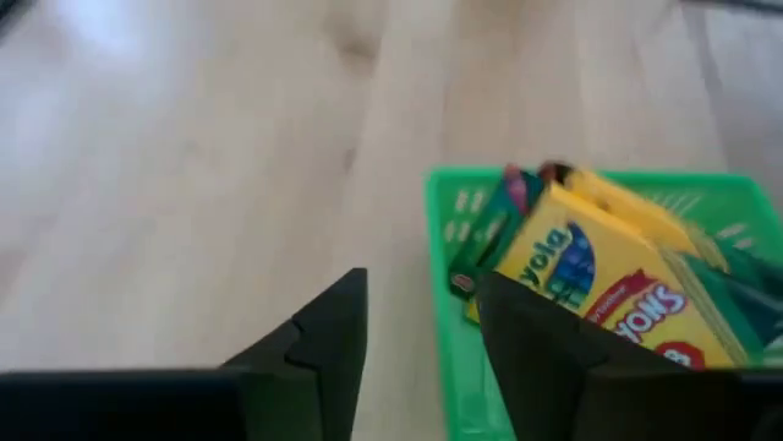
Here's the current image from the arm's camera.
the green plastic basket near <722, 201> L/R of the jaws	Right
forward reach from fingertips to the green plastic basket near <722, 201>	3.0 in
